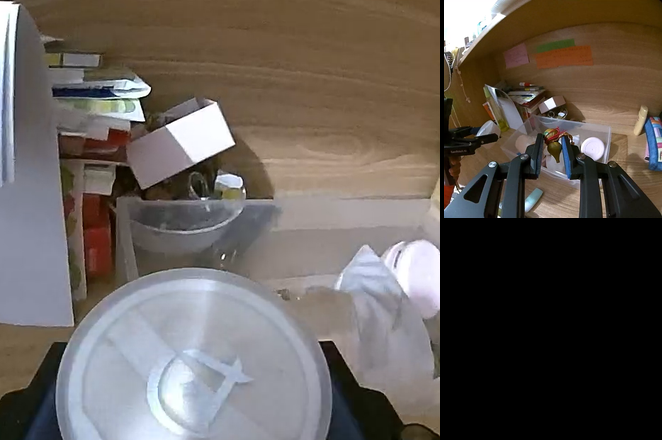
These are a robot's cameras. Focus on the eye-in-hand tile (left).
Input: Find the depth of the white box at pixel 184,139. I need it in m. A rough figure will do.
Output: About 0.28 m from the camera.
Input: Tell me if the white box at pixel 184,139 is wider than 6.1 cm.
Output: no
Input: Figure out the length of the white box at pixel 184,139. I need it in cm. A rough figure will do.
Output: 7 cm end to end.
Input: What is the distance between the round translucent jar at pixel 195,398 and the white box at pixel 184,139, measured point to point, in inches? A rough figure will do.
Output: Around 9 in.
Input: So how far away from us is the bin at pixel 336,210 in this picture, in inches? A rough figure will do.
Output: The camera is 12 in from the bin at pixel 336,210.
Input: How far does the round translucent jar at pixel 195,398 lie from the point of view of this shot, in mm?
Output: Looks like 91 mm.
